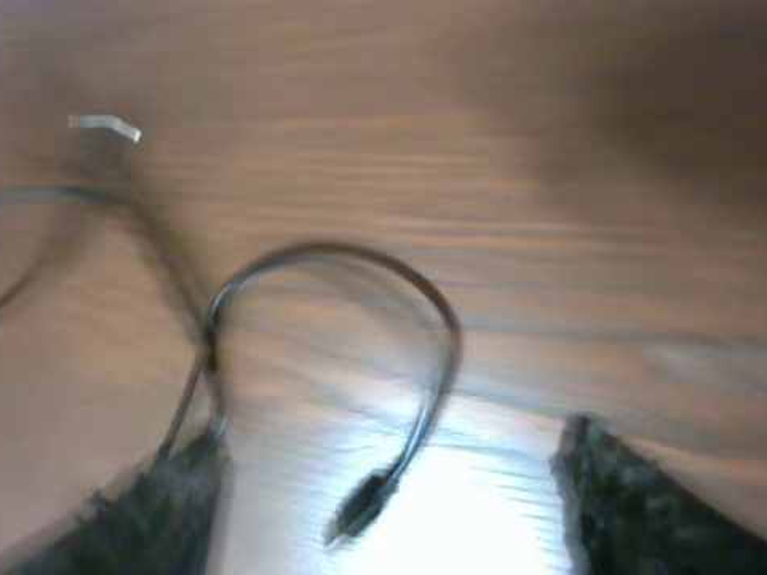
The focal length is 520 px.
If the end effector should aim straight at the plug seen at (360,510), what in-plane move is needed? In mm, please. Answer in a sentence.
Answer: The end effector points straight at the plug seen at (360,510) after shifting 10 mm to the left and 110 mm down.
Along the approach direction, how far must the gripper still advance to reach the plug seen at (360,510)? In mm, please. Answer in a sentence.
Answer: In the gripper's forward direction, the gap from the tips to the plug seen at (360,510) measures 91 mm.
